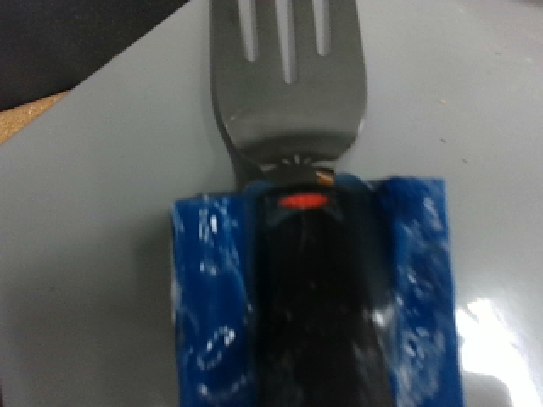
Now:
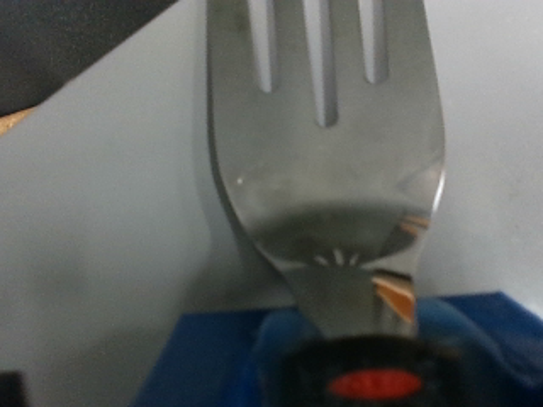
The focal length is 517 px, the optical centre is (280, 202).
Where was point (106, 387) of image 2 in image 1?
[147, 248]
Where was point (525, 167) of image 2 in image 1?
[421, 110]
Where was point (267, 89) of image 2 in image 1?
[251, 59]
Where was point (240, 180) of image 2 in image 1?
[233, 118]
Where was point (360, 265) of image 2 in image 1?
[310, 164]
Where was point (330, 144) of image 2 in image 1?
[292, 94]
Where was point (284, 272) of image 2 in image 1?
[262, 170]
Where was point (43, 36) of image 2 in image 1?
[60, 32]
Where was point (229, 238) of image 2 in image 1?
[226, 156]
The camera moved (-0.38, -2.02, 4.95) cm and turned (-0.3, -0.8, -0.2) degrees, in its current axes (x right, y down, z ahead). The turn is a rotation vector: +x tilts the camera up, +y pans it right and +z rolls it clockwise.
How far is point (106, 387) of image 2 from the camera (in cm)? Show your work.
Match in image 1: (147, 248)
Lens distortion: small
Corrected for the turn = (147, 248) rotated by (0.3, 0.8, 0.2) degrees = (155, 245)
Shift in y = 245 - 387 = -142 px
Pixels from centre = 245 - 202 = 43 px
Depth = (focal length × move down - pixels from centre × move ahead) / shift = (517 × (-2.02) - 43 × 4.95) / (-142) = (-1044.34 - 212.85) / (-142) = -1257.19 / (-142) = 8.9 cm
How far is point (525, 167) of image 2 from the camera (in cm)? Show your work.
Match in image 1: (421, 110)
Lens distortion: small
Corrected for the turn = (421, 110) rotated by (0.3, 0.8, 0.2) degrees = (429, 107)
Shift in x = 429 - 525 = -96 px
Pixels from centre = 429 - 280 = 149 px
Depth = (focal length × move right - pixels from centre × move ahead) / shift = (517 × (-0.38) - 149 × 4.95) / (-96) = (-196.46 - 737.55) / (-96) = -934.01 / (-96) = 9.7 cm
